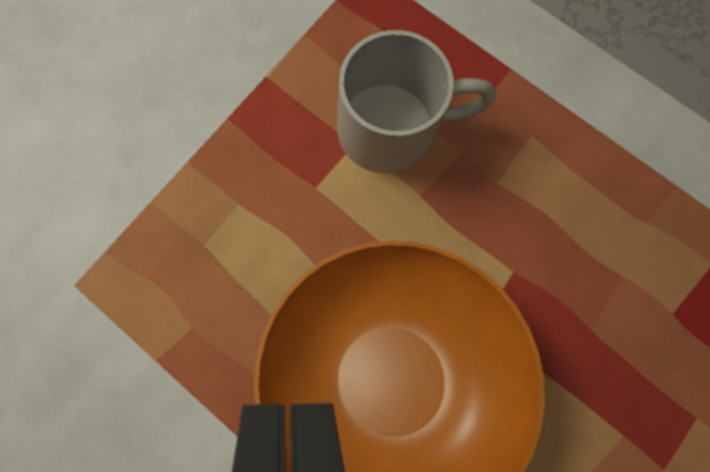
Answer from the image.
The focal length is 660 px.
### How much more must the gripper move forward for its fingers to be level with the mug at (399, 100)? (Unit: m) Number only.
0.412

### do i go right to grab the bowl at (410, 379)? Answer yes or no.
Yes

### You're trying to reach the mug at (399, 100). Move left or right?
right

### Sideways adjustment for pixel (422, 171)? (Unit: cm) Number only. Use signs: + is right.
10.5

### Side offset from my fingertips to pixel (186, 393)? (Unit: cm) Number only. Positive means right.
-7.3

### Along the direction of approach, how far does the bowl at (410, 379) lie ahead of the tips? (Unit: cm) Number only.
26.9

